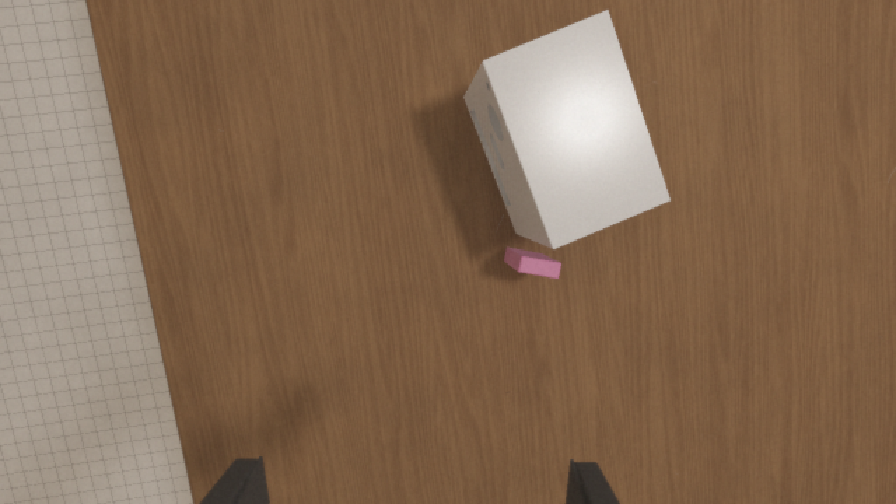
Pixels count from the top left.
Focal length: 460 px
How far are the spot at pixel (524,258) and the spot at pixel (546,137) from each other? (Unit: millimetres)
88 mm
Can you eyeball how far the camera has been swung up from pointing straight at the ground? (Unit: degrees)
9°
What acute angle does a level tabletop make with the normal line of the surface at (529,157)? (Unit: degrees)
90°
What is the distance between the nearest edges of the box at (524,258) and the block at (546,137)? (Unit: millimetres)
12 mm
